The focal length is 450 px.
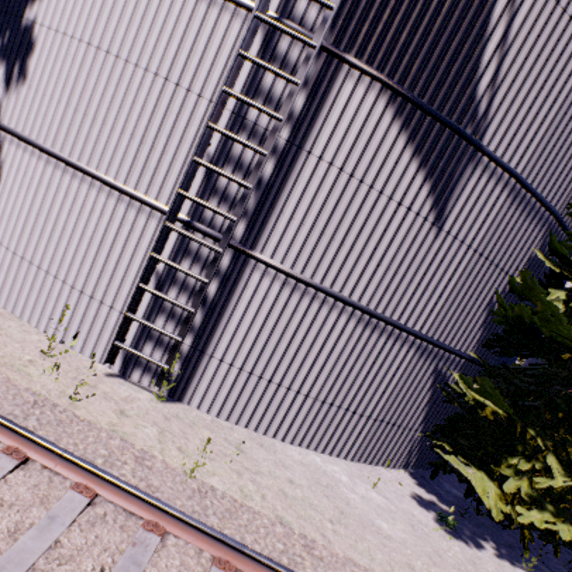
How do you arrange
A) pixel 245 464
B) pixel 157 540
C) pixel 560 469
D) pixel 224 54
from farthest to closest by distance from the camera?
pixel 560 469
pixel 224 54
pixel 245 464
pixel 157 540

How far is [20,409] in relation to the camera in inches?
194

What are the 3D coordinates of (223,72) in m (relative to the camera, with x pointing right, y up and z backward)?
(-0.95, 3.08, -7.06)

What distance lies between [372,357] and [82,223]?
546 cm

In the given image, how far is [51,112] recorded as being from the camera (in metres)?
7.55

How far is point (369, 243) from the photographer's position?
299 inches

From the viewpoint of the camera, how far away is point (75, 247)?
7.38 metres

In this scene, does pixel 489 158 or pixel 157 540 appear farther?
pixel 489 158

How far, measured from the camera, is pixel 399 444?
9.18m

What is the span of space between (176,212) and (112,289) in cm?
174

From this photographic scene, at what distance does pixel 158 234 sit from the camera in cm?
679

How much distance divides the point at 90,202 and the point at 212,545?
5611mm

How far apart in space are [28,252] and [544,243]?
955 cm

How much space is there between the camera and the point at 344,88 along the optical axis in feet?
23.4

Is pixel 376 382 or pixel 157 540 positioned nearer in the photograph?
pixel 157 540

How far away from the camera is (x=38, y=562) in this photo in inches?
124

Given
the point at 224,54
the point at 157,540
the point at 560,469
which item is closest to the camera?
the point at 157,540

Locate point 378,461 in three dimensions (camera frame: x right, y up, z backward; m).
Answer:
(1.90, -3.65, -9.03)

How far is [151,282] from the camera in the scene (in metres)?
7.28

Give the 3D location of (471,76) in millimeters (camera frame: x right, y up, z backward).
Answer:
(2763, 3072, -7441)

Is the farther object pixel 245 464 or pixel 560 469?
pixel 560 469

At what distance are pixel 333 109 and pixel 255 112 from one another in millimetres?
1152

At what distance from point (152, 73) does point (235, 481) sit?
6.13m
